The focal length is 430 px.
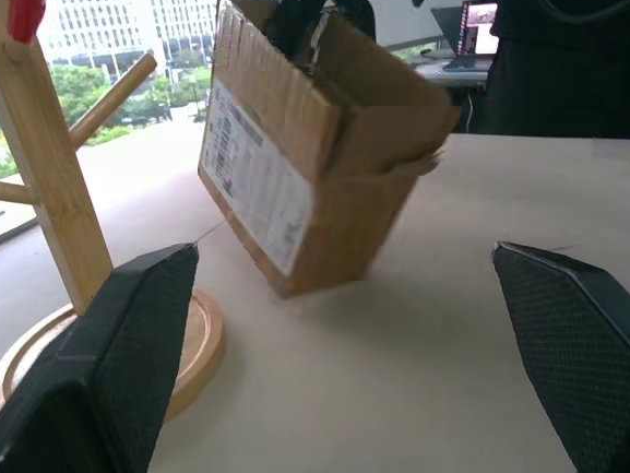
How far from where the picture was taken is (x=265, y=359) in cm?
23.4

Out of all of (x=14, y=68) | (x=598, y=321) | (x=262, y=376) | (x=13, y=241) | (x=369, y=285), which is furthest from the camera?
(x=13, y=241)

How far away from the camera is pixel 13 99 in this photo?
0.169 meters

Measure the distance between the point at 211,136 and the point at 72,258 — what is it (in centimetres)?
15.0

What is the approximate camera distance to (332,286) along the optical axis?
292 millimetres

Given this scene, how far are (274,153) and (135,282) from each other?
0.192m

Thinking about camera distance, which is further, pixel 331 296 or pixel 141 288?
pixel 331 296

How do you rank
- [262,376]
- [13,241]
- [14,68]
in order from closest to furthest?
1. [14,68]
2. [262,376]
3. [13,241]

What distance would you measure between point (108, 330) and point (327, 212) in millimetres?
186

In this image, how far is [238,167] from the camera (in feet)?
0.972

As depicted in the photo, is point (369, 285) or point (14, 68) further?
point (369, 285)

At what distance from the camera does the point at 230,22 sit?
0.264 m

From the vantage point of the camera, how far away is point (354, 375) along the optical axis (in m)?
0.220

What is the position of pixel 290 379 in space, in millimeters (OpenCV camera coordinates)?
(-12, 73, 220)

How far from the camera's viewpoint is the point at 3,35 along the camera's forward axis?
0.159 meters

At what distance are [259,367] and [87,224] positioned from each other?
11.5 cm

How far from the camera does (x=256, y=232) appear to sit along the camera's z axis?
294mm

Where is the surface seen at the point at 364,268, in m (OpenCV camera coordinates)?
(0.034, 0.022, 0.299)

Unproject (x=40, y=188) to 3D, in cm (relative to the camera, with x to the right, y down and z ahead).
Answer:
(-12.4, -2.2, 18.8)

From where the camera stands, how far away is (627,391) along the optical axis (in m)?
0.062

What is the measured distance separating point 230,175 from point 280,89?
0.303 ft

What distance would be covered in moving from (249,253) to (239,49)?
14.9 centimetres
